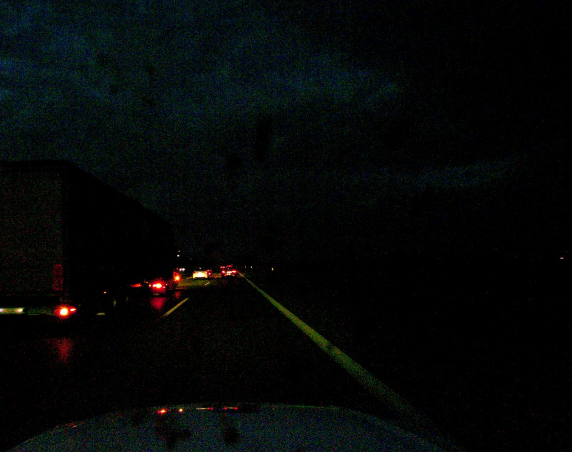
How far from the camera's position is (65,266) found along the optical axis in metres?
7.34

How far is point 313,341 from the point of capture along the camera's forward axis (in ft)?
23.5

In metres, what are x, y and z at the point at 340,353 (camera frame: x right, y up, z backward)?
(0.89, -2.12, -6.21)

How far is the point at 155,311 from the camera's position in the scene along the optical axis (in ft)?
38.3

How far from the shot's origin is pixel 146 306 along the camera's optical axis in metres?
13.1

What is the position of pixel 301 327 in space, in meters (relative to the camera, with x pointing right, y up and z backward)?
(0.34, -2.41, -8.83)

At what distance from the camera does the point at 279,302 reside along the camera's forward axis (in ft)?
48.6

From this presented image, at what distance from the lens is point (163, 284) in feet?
60.9

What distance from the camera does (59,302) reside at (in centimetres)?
723

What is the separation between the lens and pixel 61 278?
7127mm

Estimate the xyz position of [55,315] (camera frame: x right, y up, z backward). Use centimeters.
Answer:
(-497, -187, -711)

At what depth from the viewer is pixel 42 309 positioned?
21.2ft
